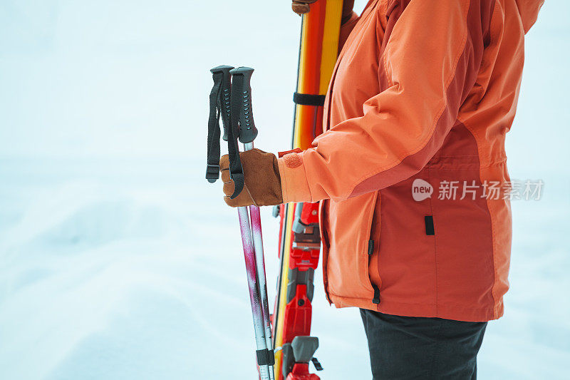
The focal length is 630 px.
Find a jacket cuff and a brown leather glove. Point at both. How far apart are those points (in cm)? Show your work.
Jacket cuff: at (293, 178), depth ≈ 105.0 cm
Brown leather glove: at (254, 180), depth ≈ 107.5 cm
Difference across the image ≈ 6.8 cm
Depth difference = 107.5 - 105.0 = 2.5 cm
Straight-line distance = sqrt(difference across the image^2 + depth difference^2) = sqrt(6.8^2 + 2.5^2) = 7.2 cm
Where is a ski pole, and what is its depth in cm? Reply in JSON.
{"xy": [247, 236], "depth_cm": 136.5}
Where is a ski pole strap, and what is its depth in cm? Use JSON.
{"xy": [240, 124], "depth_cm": 114.3}
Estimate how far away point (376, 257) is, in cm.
114.3
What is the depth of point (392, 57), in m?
0.990
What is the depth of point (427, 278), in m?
1.117
